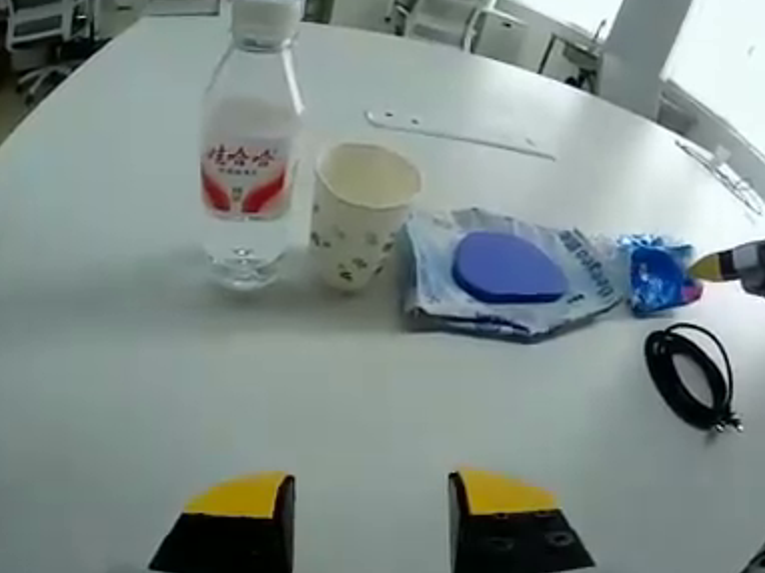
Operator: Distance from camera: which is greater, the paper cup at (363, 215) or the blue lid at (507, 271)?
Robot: the blue lid
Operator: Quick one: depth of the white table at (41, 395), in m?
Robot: 0.174 metres
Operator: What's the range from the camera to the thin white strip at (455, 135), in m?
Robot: 0.520 metres
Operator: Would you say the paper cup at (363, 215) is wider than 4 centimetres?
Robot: yes
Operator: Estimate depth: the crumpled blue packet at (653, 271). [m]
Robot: 0.344 metres
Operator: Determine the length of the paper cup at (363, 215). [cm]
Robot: 9.5 centimetres
